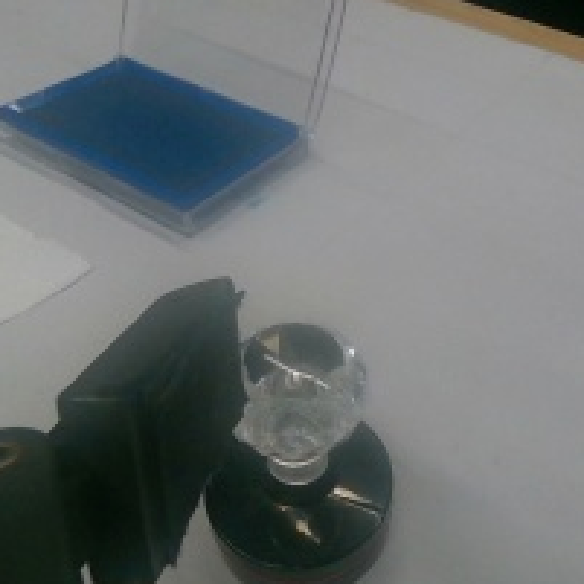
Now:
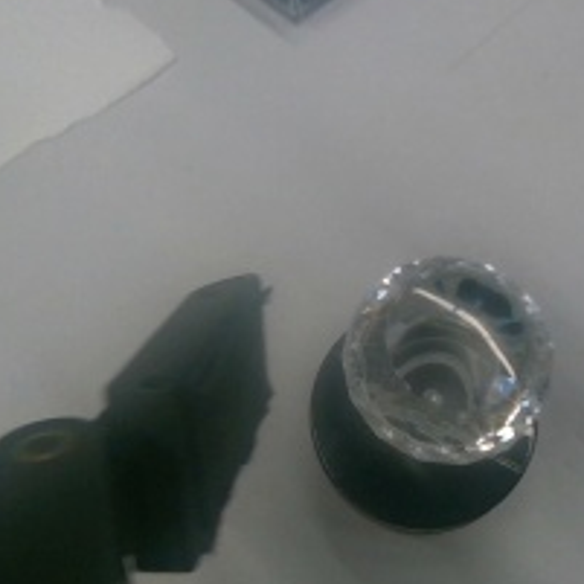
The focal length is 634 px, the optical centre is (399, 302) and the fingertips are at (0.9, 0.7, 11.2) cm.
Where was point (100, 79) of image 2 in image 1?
[28, 288]
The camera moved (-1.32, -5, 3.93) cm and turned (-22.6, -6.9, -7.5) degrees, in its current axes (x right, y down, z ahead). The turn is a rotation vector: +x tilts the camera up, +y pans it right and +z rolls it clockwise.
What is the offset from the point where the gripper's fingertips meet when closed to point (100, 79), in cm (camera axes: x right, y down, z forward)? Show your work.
In image 1: (28, 288)
Lens distortion: small
Without the rotation = (28, 288) rotated by (22.6, 6.9, 7.5) degrees = (114, -16)
Disparity in y = -16 - 79 = -95 px
Pixels from centre = -16 - 302 = -318 px
Depth = (focal length · move down - pixels from centre · move ahead) / disparity = (634 · (-5) - (-318) · 3.93) / (-95) = (-3170 - (-1249.74)) / (-95) = -1920.26 / (-95) = 20.2 cm
Right of the camera = (x - centre x) · depth / focal length = (100 - 399) · 20.2 / 634 = -9.5 cm
Down from the camera = (y - centre y) · depth / focal length = (79 - 302) · 20.2 / 634 = -7.1 cm
Offset = (right, down, depth) - fingertips = (-9.5, -7.1, 20.2) - (0.9, 0.7, 11.2) = (-10.4, -7.8, 9.0) cm
If I closed now, would that point be between the fingertips? no
